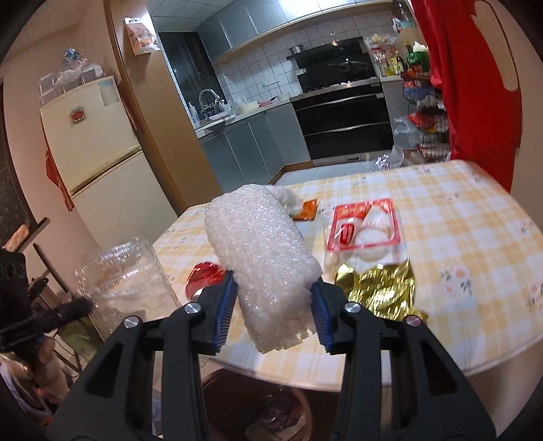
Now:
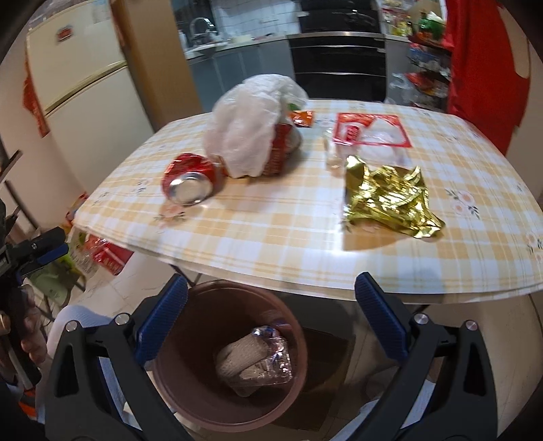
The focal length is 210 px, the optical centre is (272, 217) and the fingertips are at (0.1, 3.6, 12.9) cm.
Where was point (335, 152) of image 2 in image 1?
[333, 254]
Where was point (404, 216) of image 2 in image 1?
[389, 316]
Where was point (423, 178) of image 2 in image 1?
[412, 268]
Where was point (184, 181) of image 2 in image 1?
[203, 289]
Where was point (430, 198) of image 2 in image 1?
[418, 289]
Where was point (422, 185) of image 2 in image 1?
[410, 277]
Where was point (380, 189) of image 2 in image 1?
[368, 292]
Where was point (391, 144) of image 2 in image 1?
[381, 243]
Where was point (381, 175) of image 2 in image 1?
[369, 278]
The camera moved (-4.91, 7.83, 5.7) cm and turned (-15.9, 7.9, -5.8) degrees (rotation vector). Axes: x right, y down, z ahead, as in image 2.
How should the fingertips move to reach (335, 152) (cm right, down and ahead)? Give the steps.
Same point in image 1: (333, 254)
Lens distortion: too large to triangulate
Estimated depth ~ 32.1 cm
Right of the camera ~ 10.5 cm
Down from the camera ~ -10.7 cm
Offset = (right, down, depth) - fingertips = (10.5, -10.7, 32.1) - (0.1, 3.6, 12.9) = (10.4, -14.3, 19.2) cm
Is that point where the fingertips would close? no
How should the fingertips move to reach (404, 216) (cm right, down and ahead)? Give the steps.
Same point in image 1: (389, 316)
Lens distortion: large, but it has little effect on this depth
Corrected for the turn = (389, 316) rotated by (15.9, -7.9, 5.8) degrees = (339, 256)
Shift in x = 339 - 404 = -65 px
Pixels from centre = 339 - 272 = 67 px
Depth = (focal length * move right - pixels from centre * move ahead) / shift = (210 * (-4.91) - 67 * 5.7) / (-65) = (-1031.1 - 381.9) / (-65) = -1413 / (-65) = 21.7 cm
Right of the camera ~ 16.0 cm
Down from the camera ~ -0.1 cm
Offset = (right, down, depth) - fingertips = (16.0, -0.1, 21.7) - (0.1, 3.6, 12.9) = (15.9, -3.7, 8.8) cm
Is that point where the fingertips would close? no
